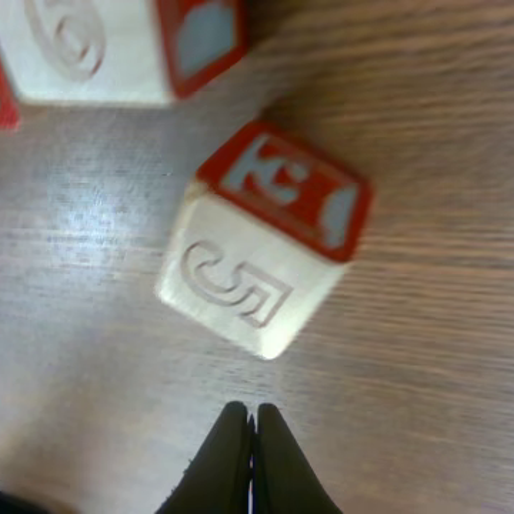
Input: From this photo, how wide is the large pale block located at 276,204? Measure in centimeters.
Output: 2.9 centimeters
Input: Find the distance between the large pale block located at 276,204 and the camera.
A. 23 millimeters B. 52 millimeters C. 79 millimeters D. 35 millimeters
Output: C
